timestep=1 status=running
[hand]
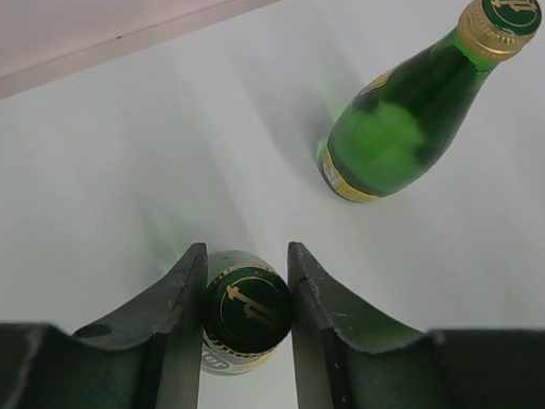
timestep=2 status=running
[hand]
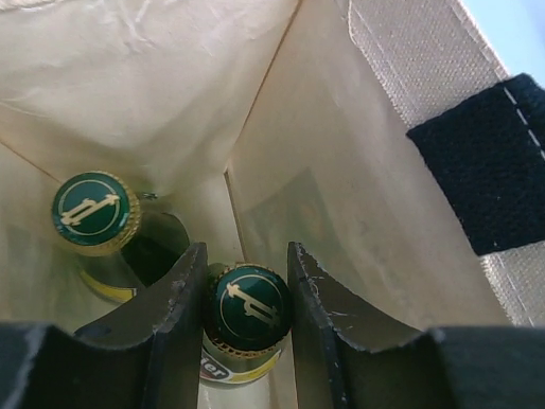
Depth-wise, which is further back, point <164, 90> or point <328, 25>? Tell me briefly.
Looks like point <164, 90>.

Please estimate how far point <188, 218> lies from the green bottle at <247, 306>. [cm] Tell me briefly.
20.8 cm or so.

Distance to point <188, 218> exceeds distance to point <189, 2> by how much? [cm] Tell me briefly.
Just about 20.5 cm.

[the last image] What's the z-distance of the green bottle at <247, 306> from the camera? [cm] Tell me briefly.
Roughly 12.1 cm.

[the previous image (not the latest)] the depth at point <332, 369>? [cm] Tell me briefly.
About 7.2 cm from the camera.

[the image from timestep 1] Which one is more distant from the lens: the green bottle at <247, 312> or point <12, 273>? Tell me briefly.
Point <12, 273>, I'd say.

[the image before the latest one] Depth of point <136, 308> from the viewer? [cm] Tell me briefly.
Around 8.8 cm.

